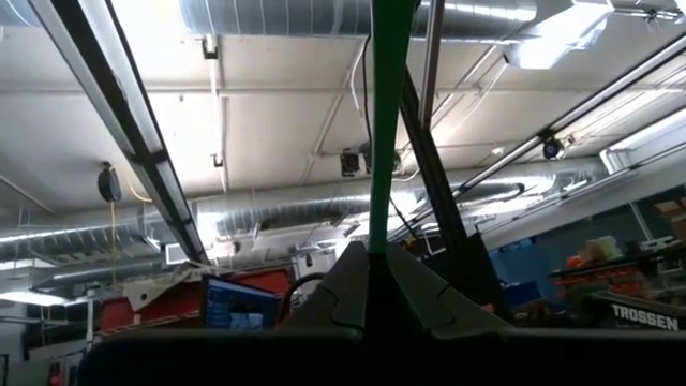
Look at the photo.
i need the depth for the slim green handle @ (383, 128)
Report lengths in m. Number only.
=> 0.09
whats closer to the camera the surface at (55, 162) or the surface at (234, 27)
=> surface at (234, 27)
How far into the scene is the surface at (299, 153), counting from the camera (m)? Number only.
=> 3.99
